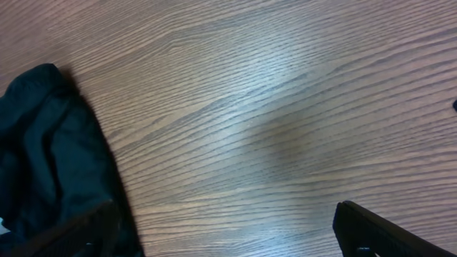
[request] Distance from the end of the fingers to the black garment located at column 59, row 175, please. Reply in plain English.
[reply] It measures 339 mm.
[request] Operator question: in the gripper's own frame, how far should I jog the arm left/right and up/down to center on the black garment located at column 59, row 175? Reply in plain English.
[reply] You'd move 242 mm left and 130 mm down.
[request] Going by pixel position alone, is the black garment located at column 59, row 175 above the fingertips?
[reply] Yes.
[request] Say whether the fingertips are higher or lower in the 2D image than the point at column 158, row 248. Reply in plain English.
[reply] In the 2D image, the fingertips appear higher than the point at column 158, row 248.
